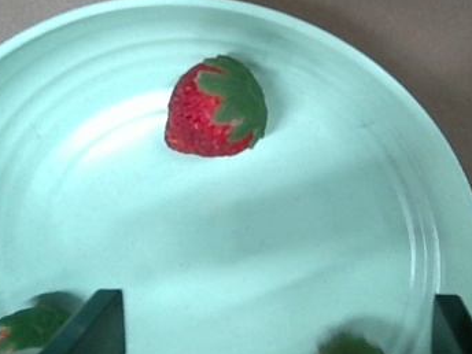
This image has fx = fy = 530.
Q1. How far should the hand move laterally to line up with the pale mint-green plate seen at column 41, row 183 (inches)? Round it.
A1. left by 3 in

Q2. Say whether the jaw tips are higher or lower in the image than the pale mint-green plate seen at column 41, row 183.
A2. lower

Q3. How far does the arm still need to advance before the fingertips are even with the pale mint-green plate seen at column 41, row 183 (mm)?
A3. 28 mm

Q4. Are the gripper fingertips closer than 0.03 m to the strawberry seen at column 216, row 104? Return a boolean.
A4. false

